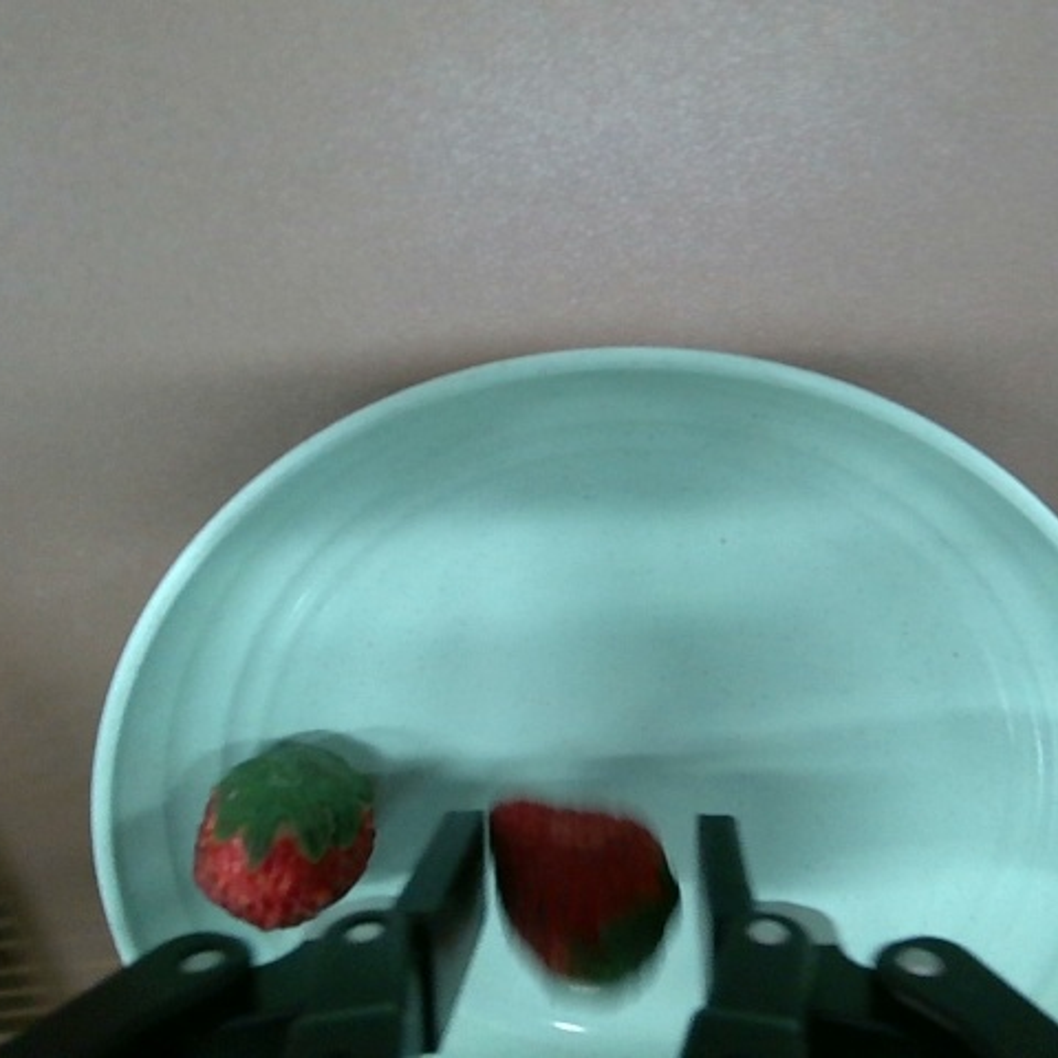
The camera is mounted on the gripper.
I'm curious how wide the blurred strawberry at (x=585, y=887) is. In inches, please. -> In reality, the blurred strawberry at (x=585, y=887) is 1.2 in wide.
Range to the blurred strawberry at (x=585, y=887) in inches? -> The camera is separated from the blurred strawberry at (x=585, y=887) by 5.6 in.
